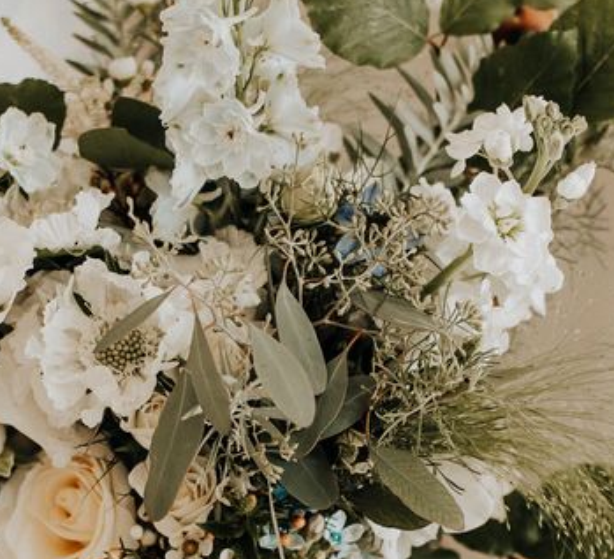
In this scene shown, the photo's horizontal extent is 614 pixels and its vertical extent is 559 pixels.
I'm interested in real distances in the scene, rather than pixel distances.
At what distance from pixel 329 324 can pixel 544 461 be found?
0.37ft

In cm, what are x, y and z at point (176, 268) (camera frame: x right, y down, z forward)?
(-6, -1, 63)

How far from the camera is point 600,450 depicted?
0.65m

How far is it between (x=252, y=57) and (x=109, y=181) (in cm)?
14

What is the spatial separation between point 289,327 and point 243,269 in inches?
2.2

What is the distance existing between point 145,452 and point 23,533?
0.24 feet

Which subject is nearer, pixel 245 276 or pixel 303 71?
pixel 245 276

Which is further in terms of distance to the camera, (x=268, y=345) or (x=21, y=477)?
(x=21, y=477)

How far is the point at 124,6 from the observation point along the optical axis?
2.48 feet

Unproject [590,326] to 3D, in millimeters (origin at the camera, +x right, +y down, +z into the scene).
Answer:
(181, 30, 909)

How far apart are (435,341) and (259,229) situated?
0.10 meters

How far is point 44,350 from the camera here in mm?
584

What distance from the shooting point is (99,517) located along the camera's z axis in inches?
25.2

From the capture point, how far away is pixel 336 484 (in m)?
0.64

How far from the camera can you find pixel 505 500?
744mm

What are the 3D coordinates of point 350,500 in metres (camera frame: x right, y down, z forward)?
(0.02, 0.10, 0.65)

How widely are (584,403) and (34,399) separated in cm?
27

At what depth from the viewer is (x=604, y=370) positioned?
2.09ft

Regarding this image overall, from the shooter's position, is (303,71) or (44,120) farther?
(303,71)

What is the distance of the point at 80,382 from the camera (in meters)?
0.59

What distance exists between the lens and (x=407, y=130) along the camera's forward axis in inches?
29.3
